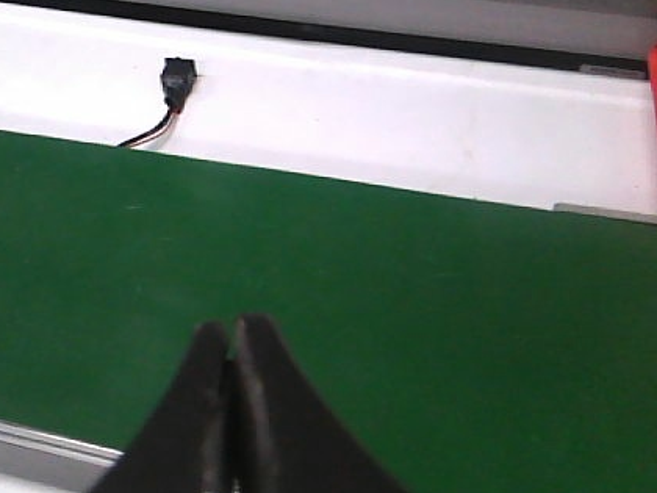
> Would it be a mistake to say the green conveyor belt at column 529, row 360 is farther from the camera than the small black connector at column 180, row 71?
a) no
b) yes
b
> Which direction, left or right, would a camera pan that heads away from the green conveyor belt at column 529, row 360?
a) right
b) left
b
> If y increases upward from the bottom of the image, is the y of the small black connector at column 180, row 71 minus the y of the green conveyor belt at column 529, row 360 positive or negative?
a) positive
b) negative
a
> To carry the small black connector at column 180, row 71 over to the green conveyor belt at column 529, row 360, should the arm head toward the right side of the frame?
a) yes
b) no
a
